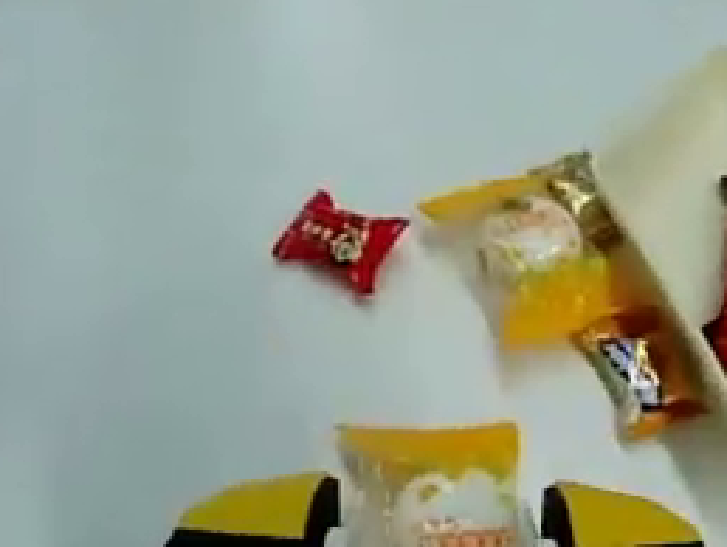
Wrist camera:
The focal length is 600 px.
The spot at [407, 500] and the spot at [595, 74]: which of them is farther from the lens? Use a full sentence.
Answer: Comparing how far the spot at [407, 500] and the spot at [595, 74] are from the camera, the farther is the spot at [595, 74].
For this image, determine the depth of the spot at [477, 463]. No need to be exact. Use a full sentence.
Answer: Looking through the camera, the spot at [477, 463] is about 153 mm away.
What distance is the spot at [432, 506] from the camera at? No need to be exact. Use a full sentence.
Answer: The distance from the camera to the spot at [432, 506] is 143 mm.
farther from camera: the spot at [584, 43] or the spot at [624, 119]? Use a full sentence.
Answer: For the spot at [584, 43] versus the spot at [624, 119], the deeper object is the spot at [584, 43].
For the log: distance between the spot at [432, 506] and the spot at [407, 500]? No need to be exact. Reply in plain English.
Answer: Straight-line distance, the spot at [432, 506] to the spot at [407, 500]: 7 mm.
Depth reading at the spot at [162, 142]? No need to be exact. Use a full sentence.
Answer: The z-distance from the camera to the spot at [162, 142] is 280 mm.
